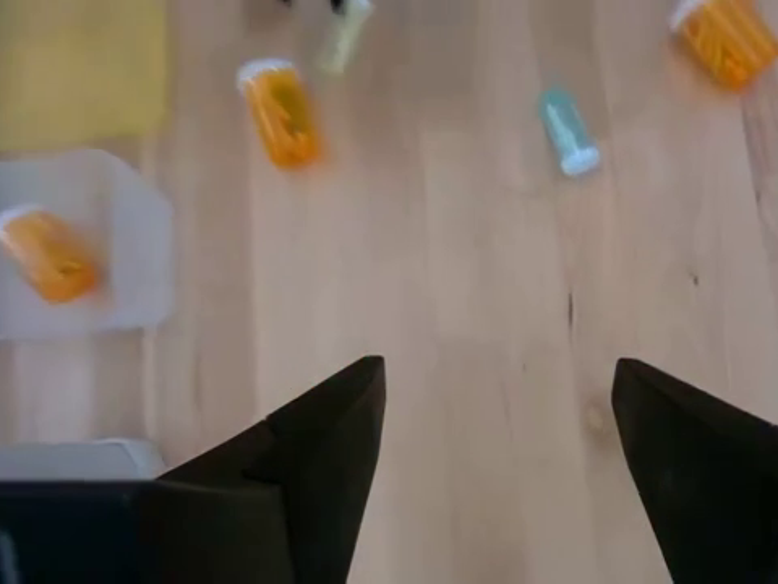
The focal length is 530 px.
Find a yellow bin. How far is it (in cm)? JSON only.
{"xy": [49, 65], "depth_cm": 45.0}
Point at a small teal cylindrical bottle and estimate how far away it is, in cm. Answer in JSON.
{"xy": [561, 115], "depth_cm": 38.0}
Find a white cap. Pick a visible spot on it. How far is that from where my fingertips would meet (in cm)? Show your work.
Where the fingertips would meet: at (500, 390), depth ≈ 11.0 cm
White cap: at (582, 161), depth ≈ 37.0 cm
Ahead = object depth - fingertip depth = 37.0 - 11.0 = 26.0 cm
Right of the fingertips ≈ 8.2 cm
Down from the fingertips ≈ -11.5 cm
Distance = sqrt(ahead^2 + right^2 + down^2) = sqrt(26.0^2 + 8.2^2 + (-11.5)^2) = 29.6 cm
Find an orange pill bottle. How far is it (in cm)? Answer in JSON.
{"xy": [730, 39], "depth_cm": 35.3}
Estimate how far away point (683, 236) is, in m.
0.371
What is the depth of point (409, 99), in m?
0.410
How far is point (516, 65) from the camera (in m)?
0.402
